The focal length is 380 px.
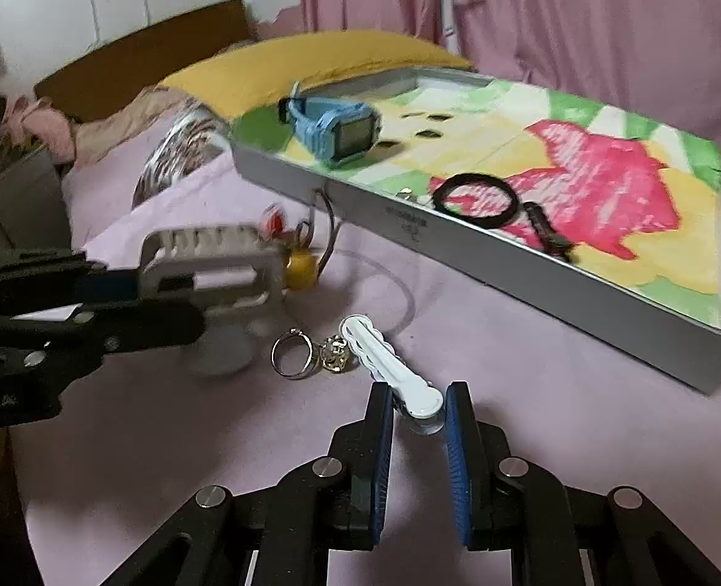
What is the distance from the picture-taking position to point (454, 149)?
0.894ft

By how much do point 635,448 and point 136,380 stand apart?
0.220m

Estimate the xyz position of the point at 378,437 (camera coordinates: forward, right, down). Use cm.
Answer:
(9.1, 0.4, 3.6)

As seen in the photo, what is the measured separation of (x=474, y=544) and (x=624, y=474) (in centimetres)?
8.3

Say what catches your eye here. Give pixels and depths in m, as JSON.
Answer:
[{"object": "white hair clip", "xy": [389, 360], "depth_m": 0.134}]

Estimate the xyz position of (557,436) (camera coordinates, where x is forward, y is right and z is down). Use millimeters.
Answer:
(119, 71, 53)

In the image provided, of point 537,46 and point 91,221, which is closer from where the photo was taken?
point 537,46

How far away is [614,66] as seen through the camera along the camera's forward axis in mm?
820

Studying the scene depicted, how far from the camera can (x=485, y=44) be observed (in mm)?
1120

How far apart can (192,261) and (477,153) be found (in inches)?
8.74

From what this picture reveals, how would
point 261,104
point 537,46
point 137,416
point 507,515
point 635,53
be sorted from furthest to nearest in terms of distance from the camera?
point 537,46, point 635,53, point 261,104, point 137,416, point 507,515

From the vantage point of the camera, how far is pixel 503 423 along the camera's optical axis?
126 millimetres

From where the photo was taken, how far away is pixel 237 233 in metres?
0.151

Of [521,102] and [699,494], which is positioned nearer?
[699,494]

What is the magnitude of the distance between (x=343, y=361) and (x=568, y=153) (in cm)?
25.0

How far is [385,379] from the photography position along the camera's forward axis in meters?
0.130

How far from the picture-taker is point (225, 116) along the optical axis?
502 mm

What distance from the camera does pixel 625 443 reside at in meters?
0.110
